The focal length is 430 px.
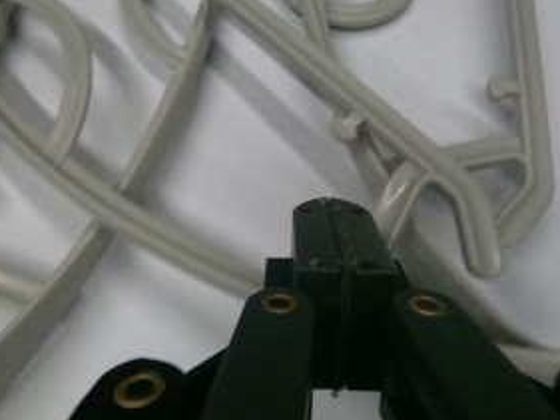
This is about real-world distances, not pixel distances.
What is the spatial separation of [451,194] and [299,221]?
0.174 ft

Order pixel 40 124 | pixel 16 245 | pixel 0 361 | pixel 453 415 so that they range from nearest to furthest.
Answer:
pixel 453 415 < pixel 0 361 < pixel 16 245 < pixel 40 124

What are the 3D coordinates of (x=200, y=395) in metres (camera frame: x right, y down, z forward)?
(-0.011, 0.027, 0.063)

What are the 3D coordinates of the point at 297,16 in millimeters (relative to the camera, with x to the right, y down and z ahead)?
(8, -88, 194)

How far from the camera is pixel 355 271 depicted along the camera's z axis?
0.078 metres

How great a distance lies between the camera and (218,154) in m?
0.166

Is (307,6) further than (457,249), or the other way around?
(307,6)

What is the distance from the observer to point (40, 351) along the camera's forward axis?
13.9 cm

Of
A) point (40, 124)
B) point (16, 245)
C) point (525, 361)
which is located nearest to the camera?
point (525, 361)

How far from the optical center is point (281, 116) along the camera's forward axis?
17.2 cm

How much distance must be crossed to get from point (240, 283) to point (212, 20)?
116 mm

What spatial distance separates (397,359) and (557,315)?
0.313 feet

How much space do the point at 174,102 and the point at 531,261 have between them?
5.52 inches

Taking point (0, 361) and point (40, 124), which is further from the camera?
point (40, 124)

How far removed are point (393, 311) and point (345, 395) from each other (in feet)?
0.209

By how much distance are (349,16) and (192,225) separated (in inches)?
4.49

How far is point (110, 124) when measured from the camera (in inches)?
6.82

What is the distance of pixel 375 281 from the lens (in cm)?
7.8

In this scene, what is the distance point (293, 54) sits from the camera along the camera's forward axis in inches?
6.95

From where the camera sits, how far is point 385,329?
0.260 feet

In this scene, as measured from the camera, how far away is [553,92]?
0.571ft

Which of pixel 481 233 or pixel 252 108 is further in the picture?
pixel 252 108

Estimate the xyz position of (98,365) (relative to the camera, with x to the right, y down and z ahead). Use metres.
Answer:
(-0.057, 0.049, 0.137)
